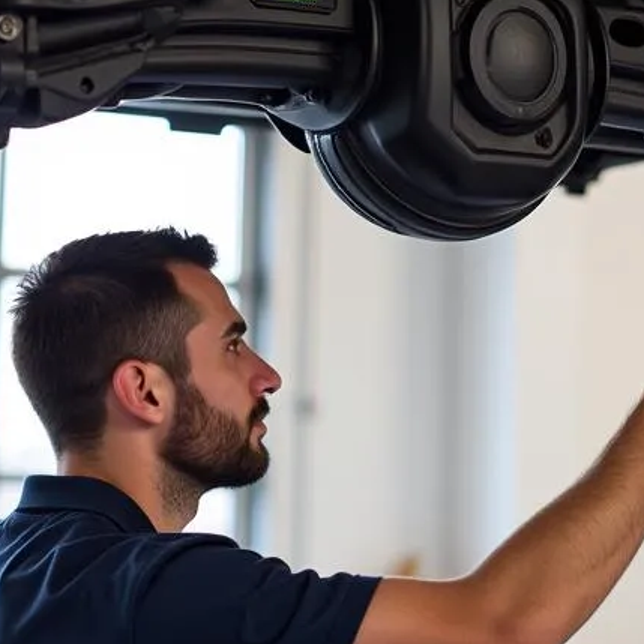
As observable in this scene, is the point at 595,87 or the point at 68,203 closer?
the point at 595,87

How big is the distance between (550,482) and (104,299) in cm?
536

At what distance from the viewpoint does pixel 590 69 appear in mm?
1772

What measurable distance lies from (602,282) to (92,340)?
227 inches

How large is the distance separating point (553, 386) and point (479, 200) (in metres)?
5.61

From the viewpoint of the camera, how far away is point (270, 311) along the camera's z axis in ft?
24.1

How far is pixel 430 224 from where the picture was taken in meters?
1.82

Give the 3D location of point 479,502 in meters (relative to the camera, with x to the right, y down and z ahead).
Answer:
(0.59, 0.67, 7.40)

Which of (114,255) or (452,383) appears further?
(452,383)

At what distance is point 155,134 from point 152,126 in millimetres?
61

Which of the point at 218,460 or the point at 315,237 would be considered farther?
the point at 315,237

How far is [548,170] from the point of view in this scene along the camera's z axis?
1.72 m

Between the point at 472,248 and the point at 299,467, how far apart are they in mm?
1081

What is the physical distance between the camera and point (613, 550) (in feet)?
5.61

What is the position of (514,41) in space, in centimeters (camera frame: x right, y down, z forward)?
(17, -24, 170)

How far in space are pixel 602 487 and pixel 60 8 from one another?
2.10 ft

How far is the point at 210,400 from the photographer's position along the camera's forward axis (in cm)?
200

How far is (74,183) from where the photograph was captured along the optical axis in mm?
7102

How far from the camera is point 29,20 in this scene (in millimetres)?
1456

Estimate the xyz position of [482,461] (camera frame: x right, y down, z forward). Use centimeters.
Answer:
(60, 52, 740)

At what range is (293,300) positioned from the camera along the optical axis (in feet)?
24.1
